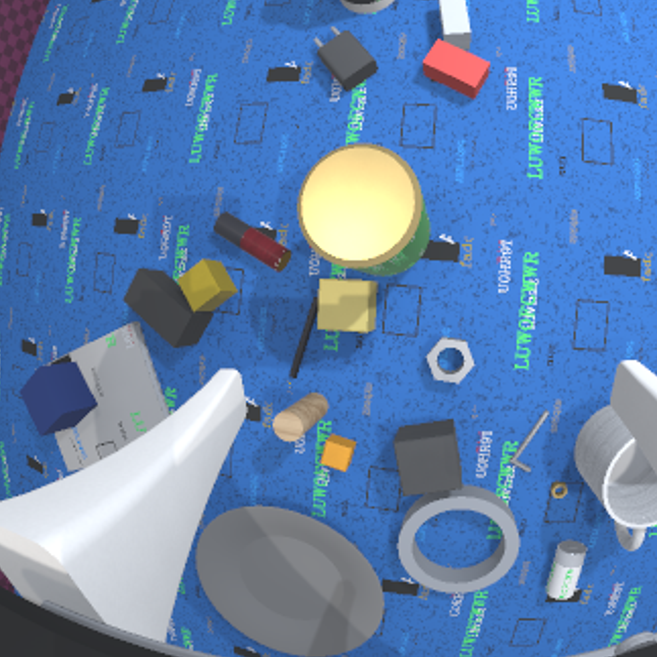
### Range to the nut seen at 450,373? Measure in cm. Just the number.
33.3

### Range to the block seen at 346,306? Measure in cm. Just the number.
32.4

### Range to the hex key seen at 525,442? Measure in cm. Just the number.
32.8

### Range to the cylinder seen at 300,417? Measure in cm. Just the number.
31.1

